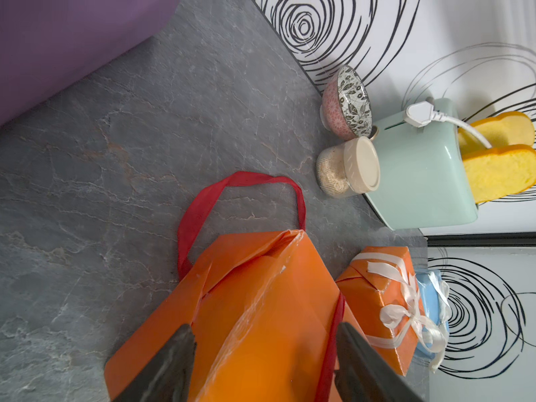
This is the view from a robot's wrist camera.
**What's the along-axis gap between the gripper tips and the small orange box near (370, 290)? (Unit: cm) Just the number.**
16.6

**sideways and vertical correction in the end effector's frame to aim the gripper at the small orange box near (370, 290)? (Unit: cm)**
14.9 right and 15.6 down

